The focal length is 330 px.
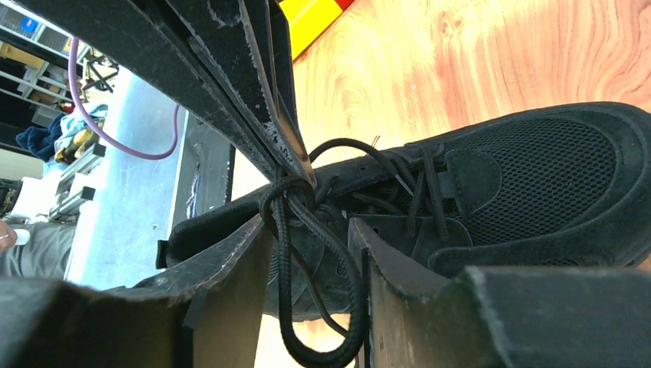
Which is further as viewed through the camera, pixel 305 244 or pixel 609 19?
pixel 609 19

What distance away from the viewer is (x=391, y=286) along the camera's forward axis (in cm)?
6.9

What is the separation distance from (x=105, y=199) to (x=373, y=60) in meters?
0.64

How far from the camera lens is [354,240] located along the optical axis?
116 millimetres

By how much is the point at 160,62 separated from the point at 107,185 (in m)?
0.74

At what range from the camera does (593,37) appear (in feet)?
0.64

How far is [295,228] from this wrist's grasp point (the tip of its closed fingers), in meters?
0.02

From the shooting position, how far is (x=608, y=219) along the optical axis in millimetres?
124

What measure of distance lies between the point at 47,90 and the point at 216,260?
495.5 centimetres

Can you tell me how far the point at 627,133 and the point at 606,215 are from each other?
3.2 centimetres

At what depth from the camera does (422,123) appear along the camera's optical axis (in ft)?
0.83

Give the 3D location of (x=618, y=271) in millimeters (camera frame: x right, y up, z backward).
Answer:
(31, -10, -35)

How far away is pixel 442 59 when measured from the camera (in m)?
0.26

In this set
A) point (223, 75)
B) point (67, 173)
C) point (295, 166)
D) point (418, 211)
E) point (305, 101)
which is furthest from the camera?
point (67, 173)

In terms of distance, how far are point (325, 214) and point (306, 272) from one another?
3.3cm

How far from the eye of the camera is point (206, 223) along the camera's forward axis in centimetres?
22.6

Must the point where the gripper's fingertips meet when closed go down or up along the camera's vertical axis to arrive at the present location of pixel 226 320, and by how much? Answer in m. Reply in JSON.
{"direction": "down", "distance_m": 0.017}

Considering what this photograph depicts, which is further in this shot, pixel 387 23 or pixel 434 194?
pixel 387 23

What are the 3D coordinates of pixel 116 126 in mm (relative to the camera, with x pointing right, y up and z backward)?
(-498, 134, -790)

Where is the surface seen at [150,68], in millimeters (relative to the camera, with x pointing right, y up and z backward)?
(-49, 32, -93)

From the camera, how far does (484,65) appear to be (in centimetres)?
23.5

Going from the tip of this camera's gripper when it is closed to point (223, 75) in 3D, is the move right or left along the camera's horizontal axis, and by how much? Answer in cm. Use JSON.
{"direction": "left", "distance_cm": 2.4}

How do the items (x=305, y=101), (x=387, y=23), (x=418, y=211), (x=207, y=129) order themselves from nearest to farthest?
(x=418, y=211)
(x=387, y=23)
(x=305, y=101)
(x=207, y=129)

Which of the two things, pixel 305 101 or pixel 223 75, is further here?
pixel 305 101

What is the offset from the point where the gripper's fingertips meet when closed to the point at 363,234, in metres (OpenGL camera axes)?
(0.020, 0.000, 0.035)

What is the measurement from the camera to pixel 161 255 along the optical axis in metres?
0.22

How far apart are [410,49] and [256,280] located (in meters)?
0.24
